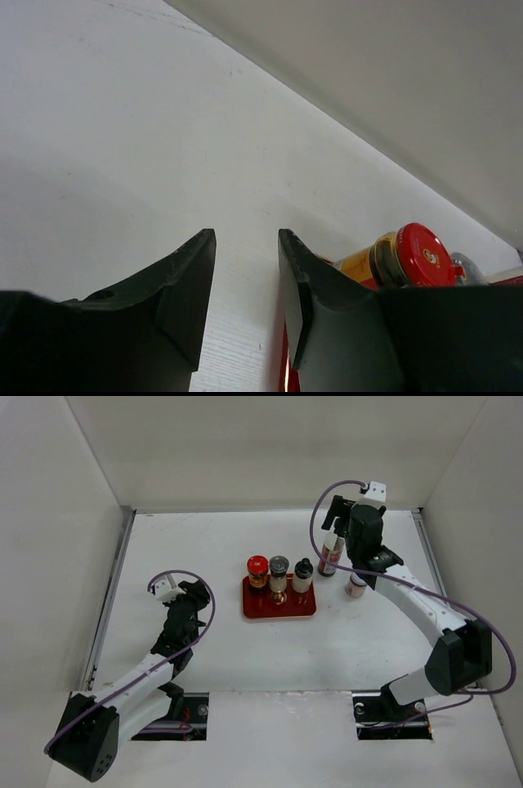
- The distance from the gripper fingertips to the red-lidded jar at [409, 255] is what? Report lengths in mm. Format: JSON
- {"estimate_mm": 163}
